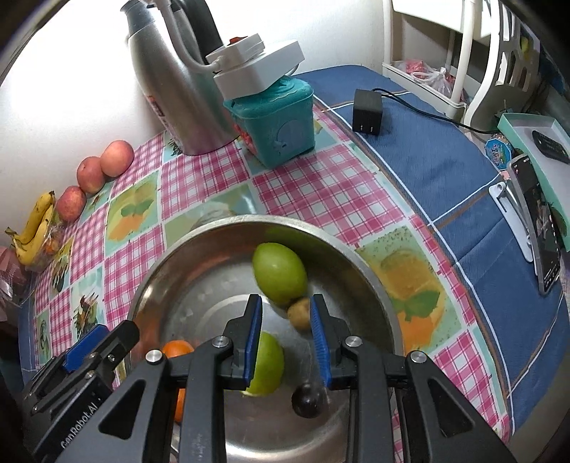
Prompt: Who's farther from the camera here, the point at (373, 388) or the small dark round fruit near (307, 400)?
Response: the small dark round fruit near (307, 400)

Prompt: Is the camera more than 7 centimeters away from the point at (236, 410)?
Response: yep

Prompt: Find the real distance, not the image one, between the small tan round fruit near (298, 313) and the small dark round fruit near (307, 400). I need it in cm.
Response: 6.5 centimeters

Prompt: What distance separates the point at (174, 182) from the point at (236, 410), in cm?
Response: 28.5 centimeters

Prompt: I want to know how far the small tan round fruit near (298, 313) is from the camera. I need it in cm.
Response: 15.4 centimeters

